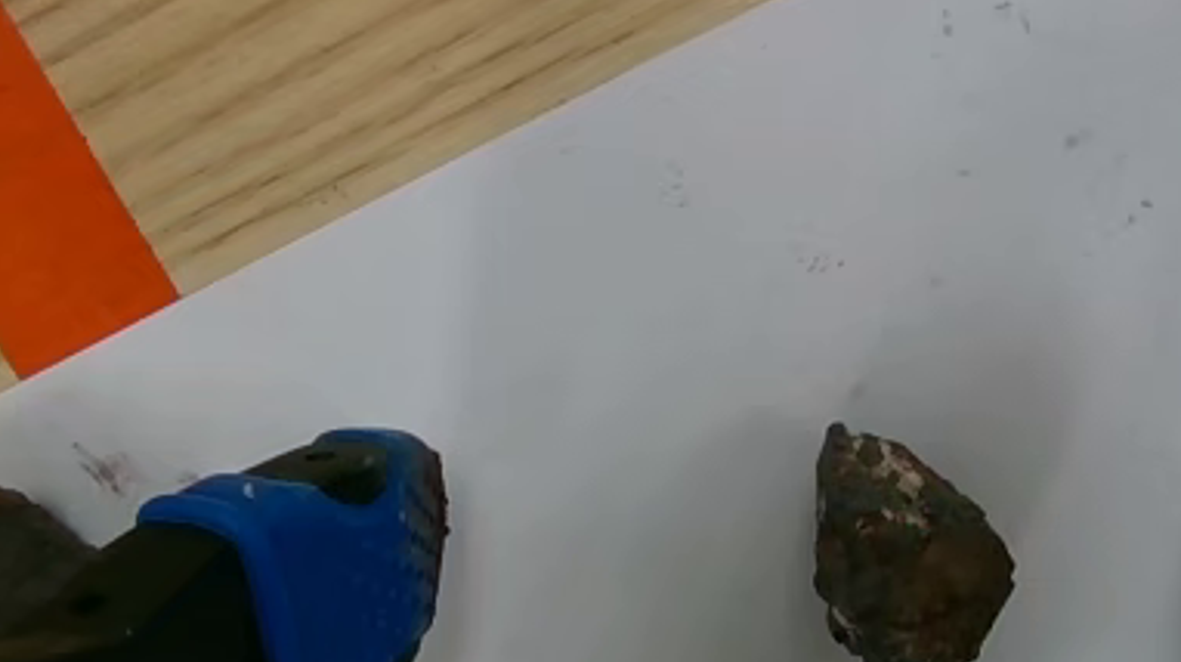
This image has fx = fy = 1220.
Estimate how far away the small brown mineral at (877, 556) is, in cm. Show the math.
Real span: about 2.0 cm
Endpoints: (817, 508), (982, 638)
Span in pixels = sqrt((982 - 817)^2 + (638 - 508)^2) = 210 px
Depth = focal length * real span / span in pixels = 1220 * 2.0 / 210 = 11.6 cm
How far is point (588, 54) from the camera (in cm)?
11.5
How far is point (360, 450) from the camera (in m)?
0.11
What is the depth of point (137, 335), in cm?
12.3
